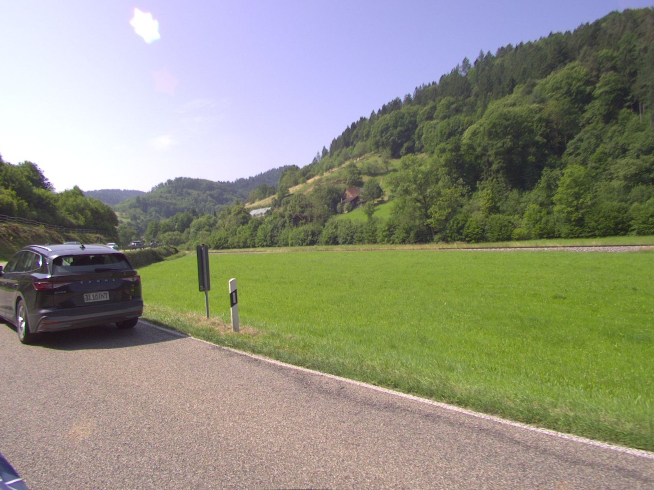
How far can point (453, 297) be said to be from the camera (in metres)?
21.3

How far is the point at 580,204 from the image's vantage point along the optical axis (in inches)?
3178

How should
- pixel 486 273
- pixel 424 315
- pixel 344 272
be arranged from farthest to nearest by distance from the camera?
1. pixel 344 272
2. pixel 486 273
3. pixel 424 315

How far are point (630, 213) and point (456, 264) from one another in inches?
2235

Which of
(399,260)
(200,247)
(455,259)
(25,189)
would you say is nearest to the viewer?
(200,247)

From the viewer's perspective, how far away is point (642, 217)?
7243 centimetres

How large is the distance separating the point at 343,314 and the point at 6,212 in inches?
2259

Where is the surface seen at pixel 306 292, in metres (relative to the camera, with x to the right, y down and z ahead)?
(-1.38, 3.09, 26.97)

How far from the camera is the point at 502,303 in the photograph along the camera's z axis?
60.0 feet

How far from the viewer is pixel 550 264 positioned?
111 feet

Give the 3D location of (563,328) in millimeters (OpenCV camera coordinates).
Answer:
(7607, 2621, 13667)

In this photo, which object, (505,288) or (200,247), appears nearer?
(200,247)

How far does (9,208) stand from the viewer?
52.8 m

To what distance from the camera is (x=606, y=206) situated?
77.9 m

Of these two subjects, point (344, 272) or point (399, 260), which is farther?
point (399, 260)

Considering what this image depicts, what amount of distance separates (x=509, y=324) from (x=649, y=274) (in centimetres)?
1735

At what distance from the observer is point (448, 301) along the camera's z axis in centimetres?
1991

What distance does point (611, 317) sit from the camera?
15.3 metres

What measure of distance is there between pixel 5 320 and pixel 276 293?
2115 centimetres

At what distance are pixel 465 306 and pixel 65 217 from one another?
3120 inches

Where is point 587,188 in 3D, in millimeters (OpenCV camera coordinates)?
(48792, -10341, 79657)

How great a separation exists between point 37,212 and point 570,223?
97863 millimetres

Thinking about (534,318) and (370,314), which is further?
(370,314)
